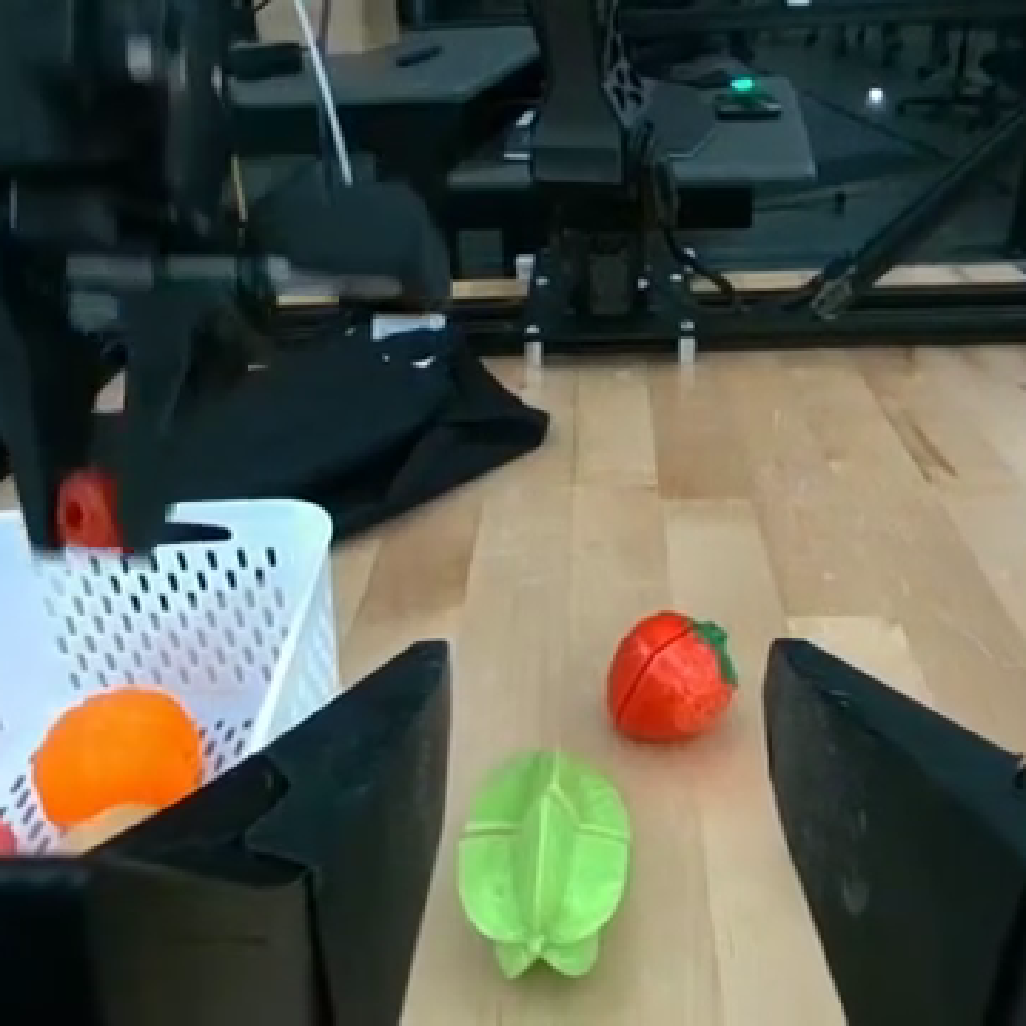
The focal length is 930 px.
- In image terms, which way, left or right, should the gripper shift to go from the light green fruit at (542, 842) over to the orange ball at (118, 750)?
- left
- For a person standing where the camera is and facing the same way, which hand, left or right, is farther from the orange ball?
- right
